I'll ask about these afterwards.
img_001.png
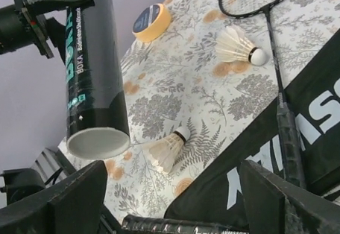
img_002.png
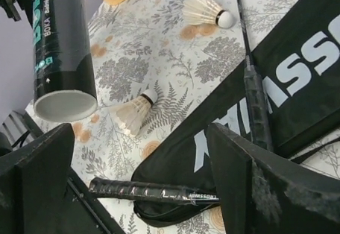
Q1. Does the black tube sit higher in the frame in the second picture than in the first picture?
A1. Yes

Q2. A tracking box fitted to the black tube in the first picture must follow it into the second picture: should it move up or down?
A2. Up

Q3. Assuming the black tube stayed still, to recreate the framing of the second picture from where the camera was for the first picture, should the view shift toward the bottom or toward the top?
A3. Toward the bottom

